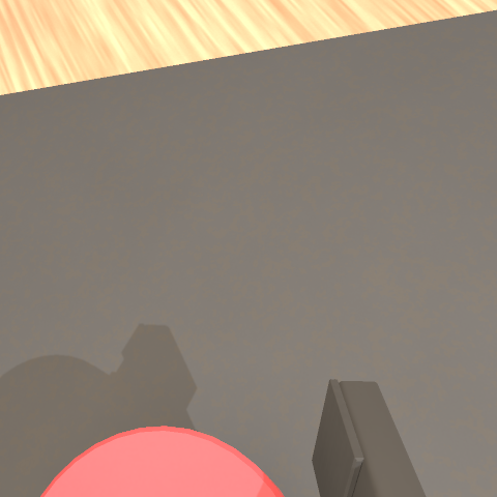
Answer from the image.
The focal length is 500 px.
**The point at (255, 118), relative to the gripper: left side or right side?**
right

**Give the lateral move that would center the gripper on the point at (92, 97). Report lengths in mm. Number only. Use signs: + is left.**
38

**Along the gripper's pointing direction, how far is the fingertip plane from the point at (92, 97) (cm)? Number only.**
18.3

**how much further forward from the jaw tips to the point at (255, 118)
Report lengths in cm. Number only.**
15.5

